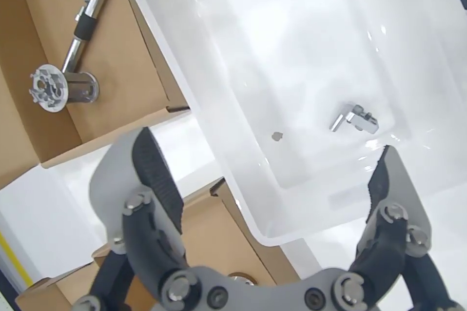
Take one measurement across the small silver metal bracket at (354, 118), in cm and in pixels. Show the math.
Physical size: about 4.3 cm
Endpoints: (336, 117), (377, 120)
Size in the image = sqrt((377 - 336)^2 + (120 - 117)^2) = 41 px
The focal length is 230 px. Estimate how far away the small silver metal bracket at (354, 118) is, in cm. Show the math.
Distance = focal length * physical size / size in the image = 230 * 4.3 / 41 = 24.1 cm
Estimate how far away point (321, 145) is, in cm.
28.0
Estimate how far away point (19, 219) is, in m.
1.217
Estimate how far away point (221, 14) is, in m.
0.270
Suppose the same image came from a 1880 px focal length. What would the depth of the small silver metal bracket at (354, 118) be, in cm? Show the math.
Distance = focal length * physical size / size in the image = 1880 * 4.3 / 41 = 197.2 cm
